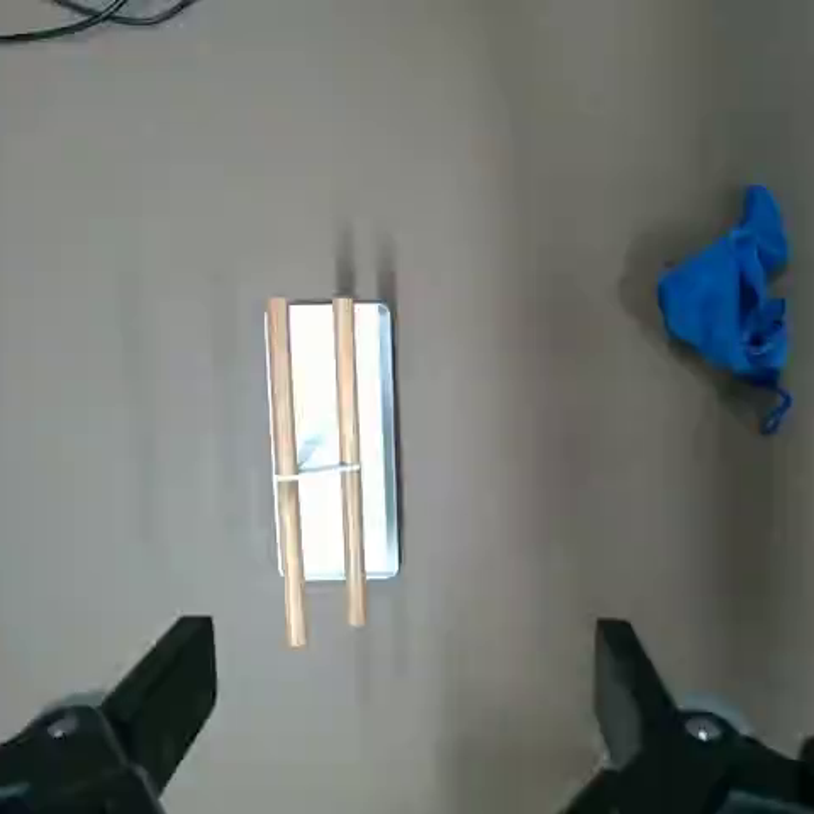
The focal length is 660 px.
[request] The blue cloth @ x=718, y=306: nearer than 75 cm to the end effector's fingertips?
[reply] Yep
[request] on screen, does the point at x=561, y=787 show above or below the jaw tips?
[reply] Below
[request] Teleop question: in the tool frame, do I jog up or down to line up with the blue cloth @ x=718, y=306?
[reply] Up
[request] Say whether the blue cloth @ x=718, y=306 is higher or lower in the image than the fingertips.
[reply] Higher
